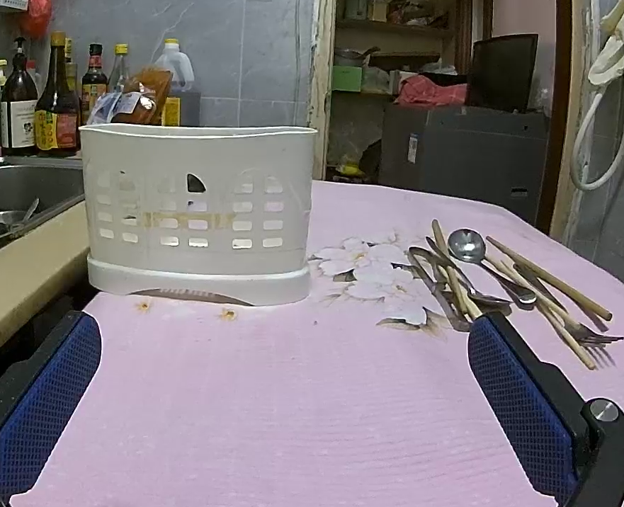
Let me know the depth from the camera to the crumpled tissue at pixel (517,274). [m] I can't see the crumpled tissue here.
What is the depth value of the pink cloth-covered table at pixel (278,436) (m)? approximately 0.201 m
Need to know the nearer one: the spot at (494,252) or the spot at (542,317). the spot at (542,317)
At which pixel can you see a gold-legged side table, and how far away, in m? I'd need a view that shows the gold-legged side table, and this one doesn't.
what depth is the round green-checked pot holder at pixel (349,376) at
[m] I can't tell, because I don't see any round green-checked pot holder.
